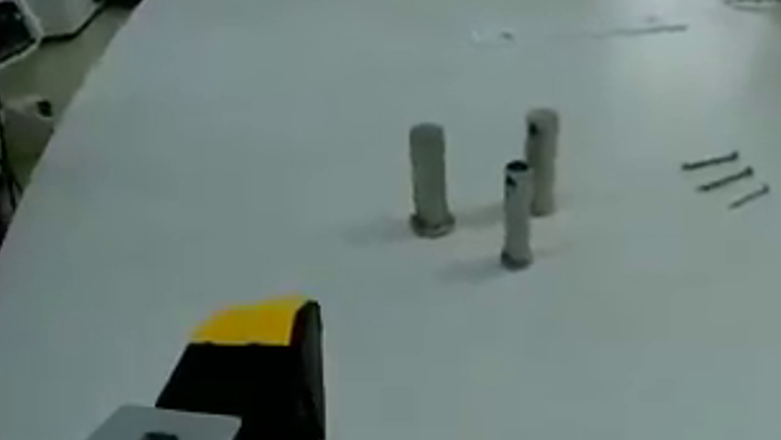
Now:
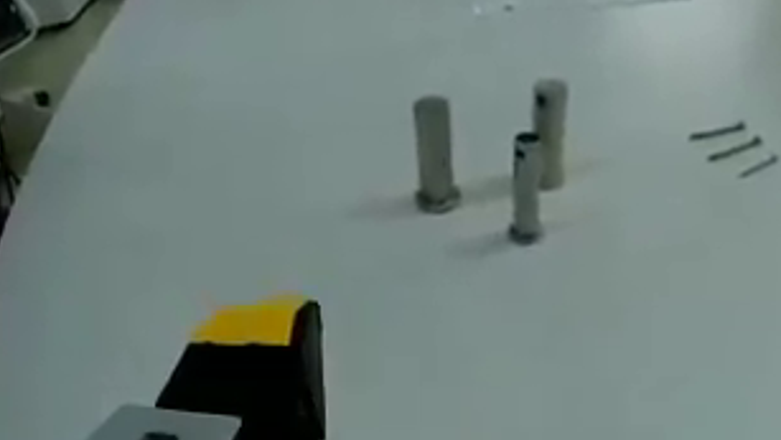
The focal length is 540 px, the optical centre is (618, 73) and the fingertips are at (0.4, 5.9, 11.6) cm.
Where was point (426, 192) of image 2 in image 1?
[421, 216]
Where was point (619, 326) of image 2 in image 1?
[607, 350]
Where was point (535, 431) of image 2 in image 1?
out of view
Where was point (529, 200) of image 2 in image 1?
[521, 227]
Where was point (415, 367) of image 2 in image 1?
[408, 383]
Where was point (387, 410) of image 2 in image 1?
[380, 423]
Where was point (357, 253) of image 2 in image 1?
[353, 273]
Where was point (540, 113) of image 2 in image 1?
[532, 142]
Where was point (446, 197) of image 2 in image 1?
[441, 222]
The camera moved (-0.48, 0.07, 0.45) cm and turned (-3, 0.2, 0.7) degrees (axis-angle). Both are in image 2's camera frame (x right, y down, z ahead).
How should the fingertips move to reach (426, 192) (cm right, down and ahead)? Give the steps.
Same point in image 1: (421, 216)
Lens distortion: too large to triangulate
Depth ≈ 28.3 cm
Right of the camera ≈ -10.8 cm
Down from the camera ≈ 6.6 cm
From the fingertips = (right, down, depth) − fingertips = (-10.8, 6.6, 28.3) − (0.4, 5.9, 11.6) = (-11.2, 0.7, 16.7) cm
Is that point where the fingertips would close? no
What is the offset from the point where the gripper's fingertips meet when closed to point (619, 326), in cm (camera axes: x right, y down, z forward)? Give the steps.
Same point in image 1: (607, 350)
Lens distortion: too large to triangulate
Depth ≈ 23.4 cm
Right of the camera ≈ 0.0 cm
Down from the camera ≈ 11.9 cm
From the fingertips = (right, down, depth) − fingertips = (0.0, 11.9, 23.4) − (0.4, 5.9, 11.6) = (-0.4, 6.0, 11.8) cm
Is that point where the fingertips would close? no
